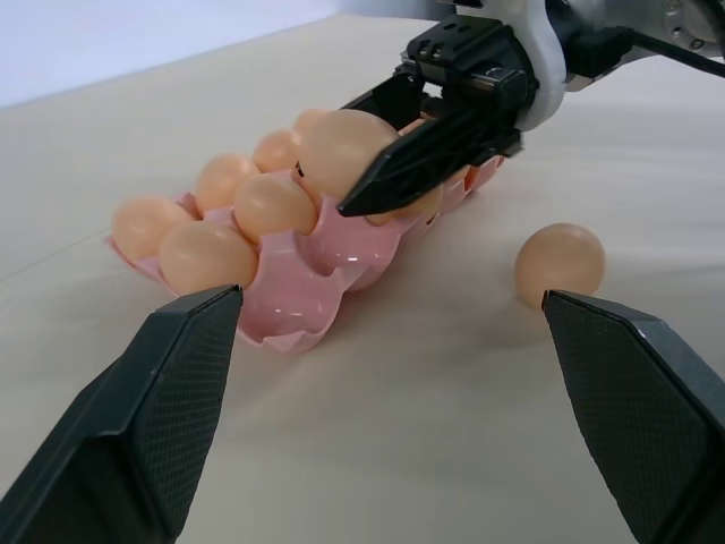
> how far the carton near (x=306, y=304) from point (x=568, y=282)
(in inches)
4.3 in.
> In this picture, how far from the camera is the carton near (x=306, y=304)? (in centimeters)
18.8 cm.
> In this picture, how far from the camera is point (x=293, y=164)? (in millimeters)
244 mm.
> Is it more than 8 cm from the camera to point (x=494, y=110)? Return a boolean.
True
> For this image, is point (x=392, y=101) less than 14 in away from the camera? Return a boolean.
True
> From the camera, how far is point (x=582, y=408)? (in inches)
3.4 in.
